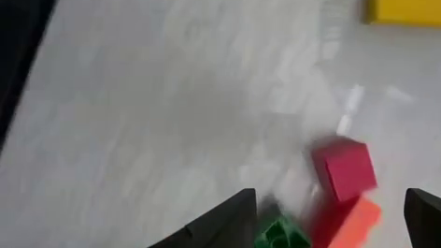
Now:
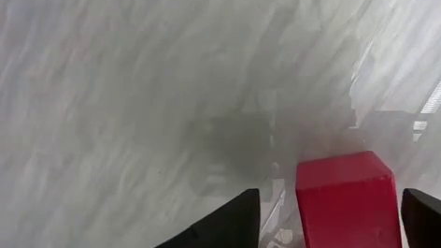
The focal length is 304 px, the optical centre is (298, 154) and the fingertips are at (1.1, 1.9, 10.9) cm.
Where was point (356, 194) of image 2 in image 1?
[354, 160]
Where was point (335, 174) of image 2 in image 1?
[342, 153]
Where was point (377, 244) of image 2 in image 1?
[366, 181]
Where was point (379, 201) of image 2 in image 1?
[364, 163]
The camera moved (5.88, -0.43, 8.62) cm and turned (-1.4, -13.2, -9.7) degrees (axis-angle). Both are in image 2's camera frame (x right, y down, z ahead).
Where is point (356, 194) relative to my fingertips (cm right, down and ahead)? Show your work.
Same point in image 1: (354, 160)
Lens distortion: small
Corrected for the turn = (354, 160) rotated by (1.4, 13.2, 9.7) degrees = (429, 169)
Shift in x = 429 − 356 = 73 px
Pixels from centre = 429 − 298 = 131 px
Depth = (focal length × move right − pixels from centre × move ahead) ÷ shift = (304 × 5.88 − 131 × 8.62) ÷ 73 = (1787.52 − 1129.22) ÷ 73 = 658.3 ÷ 73 = 9.0 cm
Right of the camera = (x − centre x) × depth ÷ focal length = (356 − 298) × 9.0 ÷ 304 = 1.7 cm
Down from the camera = (y − centre y) × depth ÷ focal length = (194 − 154) × 9.0 ÷ 304 = 1.2 cm
Offset = (right, down, depth) − fingertips = (1.7, 1.2, 9.0) − (1.1, 1.9, 10.9) = (0.6, -0.7, -1.9) cm
Between the fingers? maybe
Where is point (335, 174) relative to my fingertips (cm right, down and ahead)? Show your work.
Same point in image 1: (342, 153)
Lens distortion: small
Corrected for the turn = (342, 153) rotated by (1.4, 13.2, 9.7) degrees = (417, 159)
Shift in x = 417 − 335 = 82 px
Pixels from centre = 417 − 298 = 119 px
Depth = (focal length × move right − pixels from centre × move ahead) ÷ shift = (304 × 5.88 − 119 × 8.62) ÷ 82 = (1787.52 − 1025.78) ÷ 82 = 761.74 ÷ 82 = 9.3 cm
Right of the camera = (x − centre x) × depth ÷ focal length = (335 − 298) × 9.3 ÷ 304 = 1.1 cm
Down from the camera = (y − centre y) × depth ÷ focal length = (174 − 154) × 9.3 ÷ 304 = 0.6 cm
Offset = (right, down, depth) − fingertips = (1.1, 0.6, 9.3) − (1.1, 1.9, 10.9) = (0.0, -1.3, -1.6) cm
Between the fingers? maybe
